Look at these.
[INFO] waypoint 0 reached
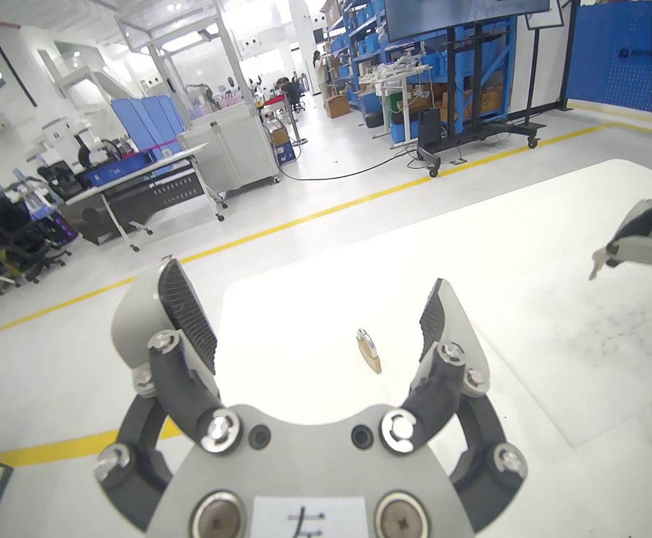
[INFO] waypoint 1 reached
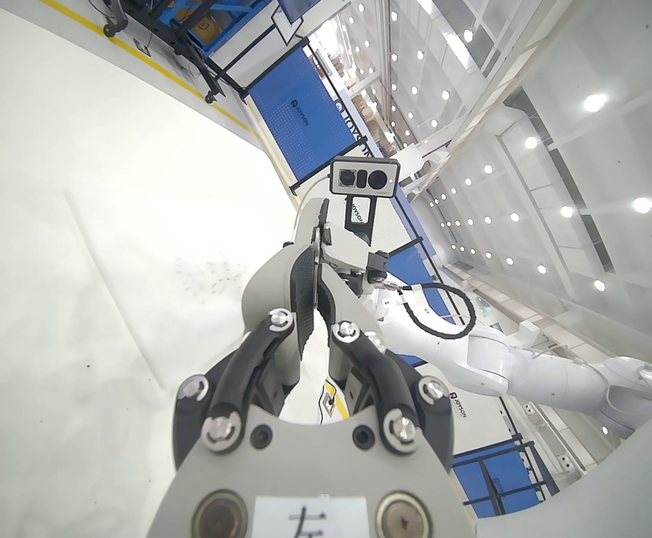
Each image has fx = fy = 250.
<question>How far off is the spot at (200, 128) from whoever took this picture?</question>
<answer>46 centimeters</answer>
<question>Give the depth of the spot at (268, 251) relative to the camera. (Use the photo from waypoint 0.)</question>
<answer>203 centimeters</answer>
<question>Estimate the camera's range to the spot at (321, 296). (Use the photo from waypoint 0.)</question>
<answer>44 centimeters</answer>
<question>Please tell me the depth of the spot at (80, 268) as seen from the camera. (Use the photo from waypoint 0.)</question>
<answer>296 centimeters</answer>
